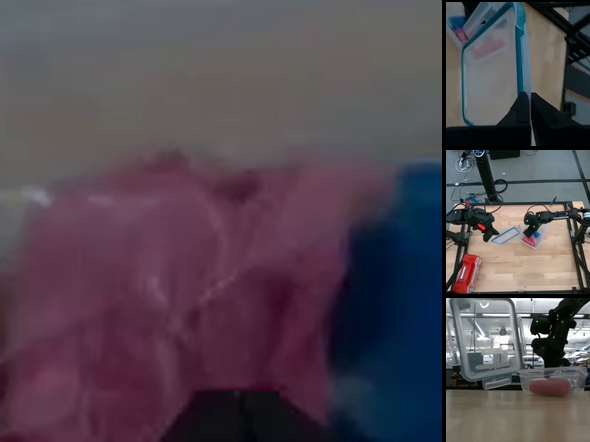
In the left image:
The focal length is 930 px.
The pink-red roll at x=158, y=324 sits 0.13 m from the camera.
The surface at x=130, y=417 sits 0.13 m from the camera.
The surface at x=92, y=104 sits 0.16 m from the camera.
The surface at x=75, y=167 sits 0.16 m from the camera.
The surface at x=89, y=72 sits 0.16 m from the camera.
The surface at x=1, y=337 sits 0.14 m from the camera.
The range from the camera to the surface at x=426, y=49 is 0.15 m.
